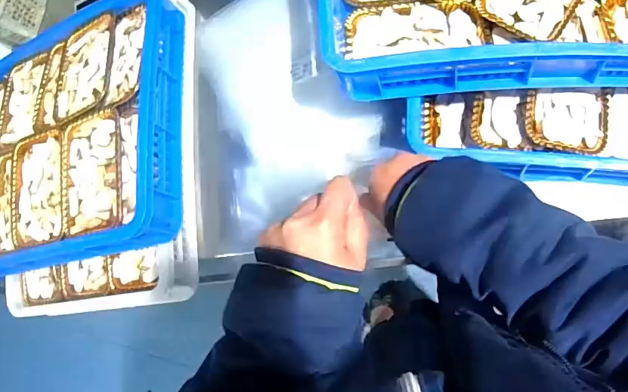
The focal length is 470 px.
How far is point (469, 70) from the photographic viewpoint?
1.822 ft

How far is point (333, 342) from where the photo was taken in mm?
346

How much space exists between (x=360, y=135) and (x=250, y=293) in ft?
1.323

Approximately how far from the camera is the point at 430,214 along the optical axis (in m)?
0.350

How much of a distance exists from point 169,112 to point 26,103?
1.051 ft

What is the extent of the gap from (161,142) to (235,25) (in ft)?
0.977

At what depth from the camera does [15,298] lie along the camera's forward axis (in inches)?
29.59

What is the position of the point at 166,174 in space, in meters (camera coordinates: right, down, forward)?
(-0.209, -0.035, 0.639)

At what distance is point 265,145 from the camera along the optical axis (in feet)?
2.345

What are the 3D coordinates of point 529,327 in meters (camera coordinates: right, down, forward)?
(0.162, 0.096, 0.312)

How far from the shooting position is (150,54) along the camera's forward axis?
621 mm

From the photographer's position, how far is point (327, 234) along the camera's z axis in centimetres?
35.8

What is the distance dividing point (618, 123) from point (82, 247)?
78.5 cm

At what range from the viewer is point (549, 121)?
0.579 meters

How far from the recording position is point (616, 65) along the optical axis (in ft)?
1.647

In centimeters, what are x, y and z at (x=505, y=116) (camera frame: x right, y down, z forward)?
(27.0, -12.1, 62.1)
